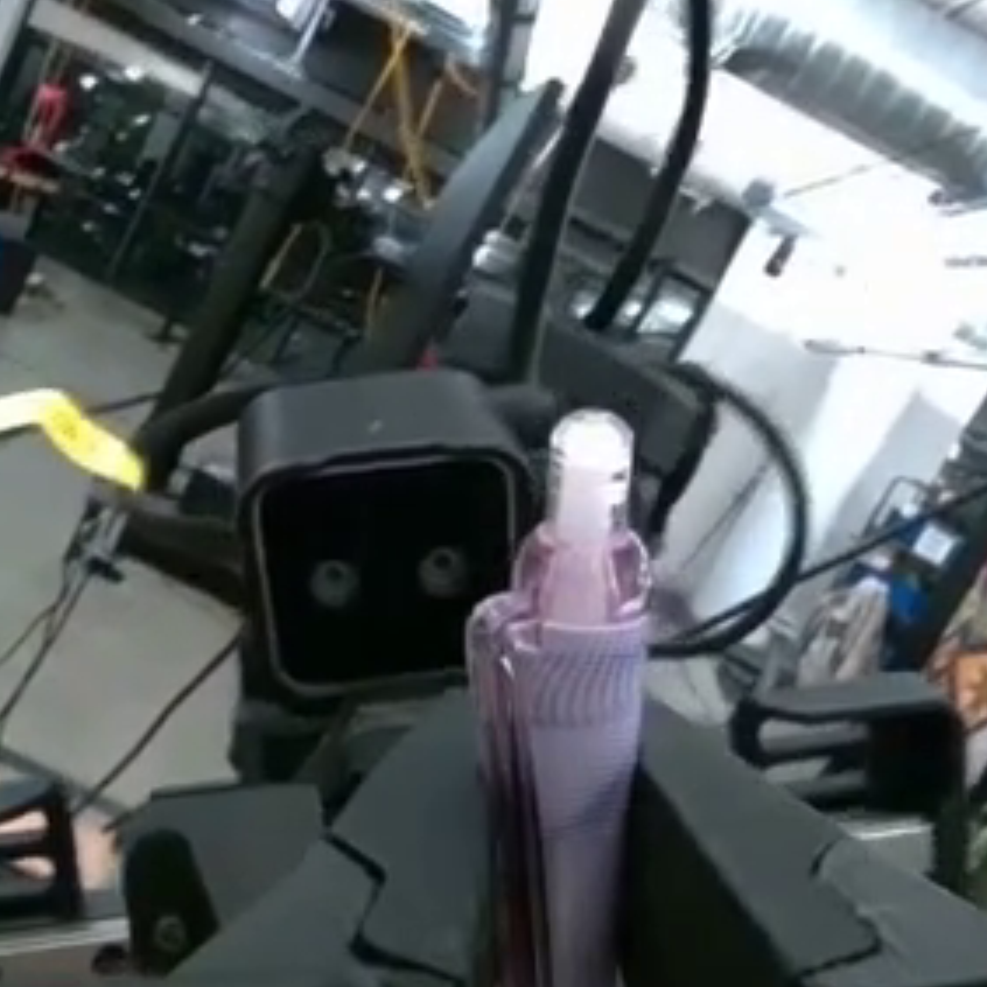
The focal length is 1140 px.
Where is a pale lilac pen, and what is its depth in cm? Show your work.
Position in the image: (565, 729)
Opposite edges: (484, 775), (631, 783)
Apparent size = sqrt((631 - 484)^2 + (783 - 775)^2) = 147 px
Real size: about 1.1 cm
Distance = focal length * real size / apparent size = 1140 * 1.1 / 147 = 8.5 cm
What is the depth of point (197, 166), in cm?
542.3
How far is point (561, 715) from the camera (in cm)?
8.5
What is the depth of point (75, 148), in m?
5.37
